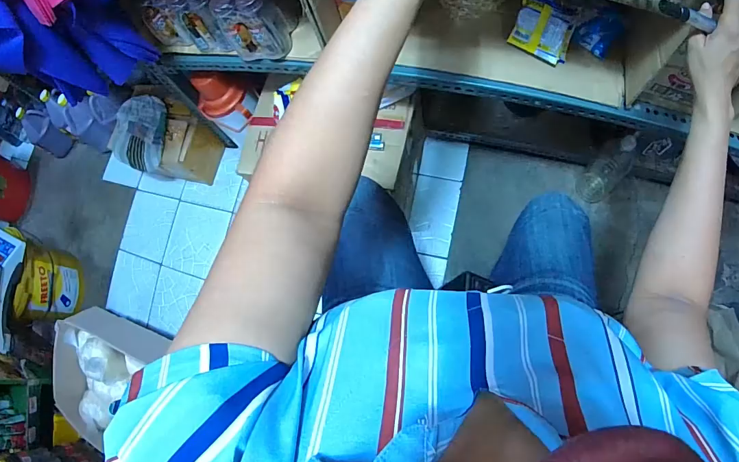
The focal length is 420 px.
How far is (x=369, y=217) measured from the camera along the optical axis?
0.665 m

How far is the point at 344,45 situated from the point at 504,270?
449 millimetres

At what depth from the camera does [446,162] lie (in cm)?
105.9

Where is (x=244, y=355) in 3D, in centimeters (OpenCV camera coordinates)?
(-7.4, 7.3, 23.3)

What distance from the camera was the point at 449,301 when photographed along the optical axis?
29.4 centimetres

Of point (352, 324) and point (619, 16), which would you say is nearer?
point (352, 324)

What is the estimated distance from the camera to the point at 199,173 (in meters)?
1.100

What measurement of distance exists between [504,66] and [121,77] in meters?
0.631

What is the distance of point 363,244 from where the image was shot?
634 millimetres

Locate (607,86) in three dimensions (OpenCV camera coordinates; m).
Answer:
(0.379, -0.233, 0.572)

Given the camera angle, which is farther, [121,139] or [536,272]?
[121,139]

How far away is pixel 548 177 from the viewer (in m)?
1.023

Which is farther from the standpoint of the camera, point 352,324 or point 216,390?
point 352,324

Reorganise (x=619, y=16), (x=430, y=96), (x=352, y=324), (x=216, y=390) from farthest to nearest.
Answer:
(x=430, y=96)
(x=619, y=16)
(x=352, y=324)
(x=216, y=390)

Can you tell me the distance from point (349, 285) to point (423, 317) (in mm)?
331

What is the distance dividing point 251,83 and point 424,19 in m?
0.408

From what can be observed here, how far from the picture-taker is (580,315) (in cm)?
27.4

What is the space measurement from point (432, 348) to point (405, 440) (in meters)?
0.097

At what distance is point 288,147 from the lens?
0.323m

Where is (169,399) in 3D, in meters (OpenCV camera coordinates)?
(-0.105, 0.087, 0.189)

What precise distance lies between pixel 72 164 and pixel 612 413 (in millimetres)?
1682

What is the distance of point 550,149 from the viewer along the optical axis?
101.4cm

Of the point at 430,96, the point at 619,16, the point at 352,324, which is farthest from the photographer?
the point at 430,96
